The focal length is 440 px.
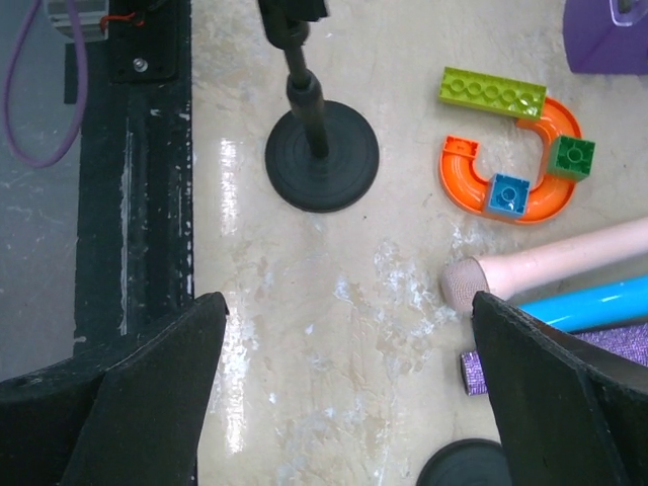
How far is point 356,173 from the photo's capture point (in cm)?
41.6

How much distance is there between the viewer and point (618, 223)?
396 millimetres

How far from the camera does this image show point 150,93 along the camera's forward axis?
1.498 ft

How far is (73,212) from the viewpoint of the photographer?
441 millimetres

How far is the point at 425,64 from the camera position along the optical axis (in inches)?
17.20

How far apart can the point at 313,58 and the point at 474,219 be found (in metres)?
0.229

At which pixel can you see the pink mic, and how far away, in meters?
[573, 258], 0.363 meters

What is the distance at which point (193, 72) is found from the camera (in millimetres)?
460

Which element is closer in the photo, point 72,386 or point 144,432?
point 72,386

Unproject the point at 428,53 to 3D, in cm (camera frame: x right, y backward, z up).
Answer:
(10.6, -43.8, 19.1)

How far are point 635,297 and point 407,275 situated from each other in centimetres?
19.4

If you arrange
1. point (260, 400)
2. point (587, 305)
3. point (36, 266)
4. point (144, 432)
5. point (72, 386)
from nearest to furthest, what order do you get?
point (72, 386) < point (144, 432) < point (587, 305) < point (260, 400) < point (36, 266)

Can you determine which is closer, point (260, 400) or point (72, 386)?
point (72, 386)

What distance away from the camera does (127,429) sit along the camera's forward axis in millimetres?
88

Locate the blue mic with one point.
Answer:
(643, 294)

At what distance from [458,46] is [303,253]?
26.1cm

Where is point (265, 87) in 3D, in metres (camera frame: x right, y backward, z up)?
(-0.058, -0.450, 0.157)

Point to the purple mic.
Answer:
(623, 349)

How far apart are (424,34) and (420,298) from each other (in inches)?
10.46

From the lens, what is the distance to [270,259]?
1.389ft
